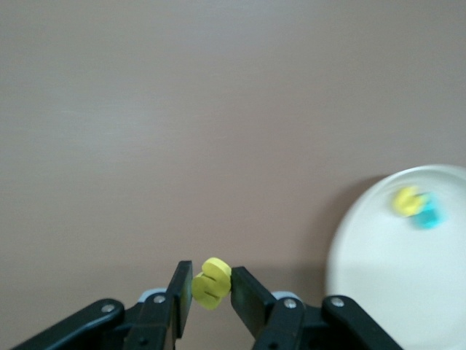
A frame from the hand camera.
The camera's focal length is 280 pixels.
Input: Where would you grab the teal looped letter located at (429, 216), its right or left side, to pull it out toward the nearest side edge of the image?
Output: Right
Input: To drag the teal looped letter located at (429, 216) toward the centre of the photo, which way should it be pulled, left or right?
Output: Left
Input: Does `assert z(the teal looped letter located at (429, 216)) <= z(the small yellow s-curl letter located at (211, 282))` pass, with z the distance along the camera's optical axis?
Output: No
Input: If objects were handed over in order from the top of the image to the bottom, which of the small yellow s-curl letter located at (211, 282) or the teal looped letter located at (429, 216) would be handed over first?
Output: The teal looped letter
